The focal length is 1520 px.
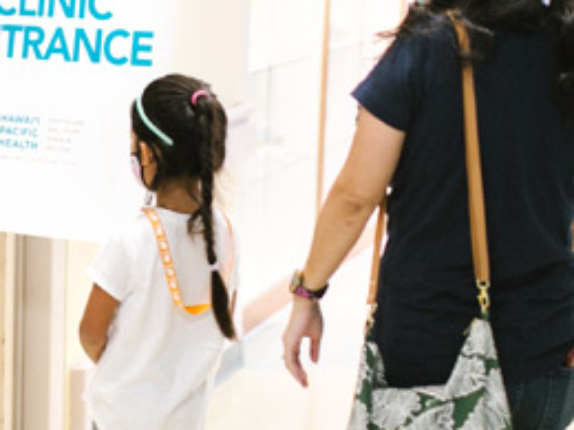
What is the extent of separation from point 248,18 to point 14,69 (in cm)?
98

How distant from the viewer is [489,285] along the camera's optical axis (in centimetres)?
225

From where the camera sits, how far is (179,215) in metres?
2.71

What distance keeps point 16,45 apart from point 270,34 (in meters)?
2.14

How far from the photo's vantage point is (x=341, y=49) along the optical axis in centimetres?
652

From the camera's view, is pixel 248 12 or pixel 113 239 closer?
pixel 113 239

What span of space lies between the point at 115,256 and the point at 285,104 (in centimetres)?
313

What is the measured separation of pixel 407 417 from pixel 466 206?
1.06 feet

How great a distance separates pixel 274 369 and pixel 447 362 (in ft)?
9.45

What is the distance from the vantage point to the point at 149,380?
274 centimetres

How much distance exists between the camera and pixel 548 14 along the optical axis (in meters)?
2.26

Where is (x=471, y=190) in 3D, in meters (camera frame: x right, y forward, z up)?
(0.26, 2.23, 0.03)

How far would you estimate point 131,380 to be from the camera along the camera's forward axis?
8.99ft

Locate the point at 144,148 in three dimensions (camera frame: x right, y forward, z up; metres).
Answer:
(-0.25, 2.69, 0.12)

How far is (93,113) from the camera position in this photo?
3.30 metres

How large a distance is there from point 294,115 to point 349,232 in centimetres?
368

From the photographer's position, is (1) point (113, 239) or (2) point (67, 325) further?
(2) point (67, 325)

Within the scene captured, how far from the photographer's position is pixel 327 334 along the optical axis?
5629 mm

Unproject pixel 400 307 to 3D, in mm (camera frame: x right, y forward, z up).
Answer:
(169, 2291, -139)

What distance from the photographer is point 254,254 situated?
5513 millimetres
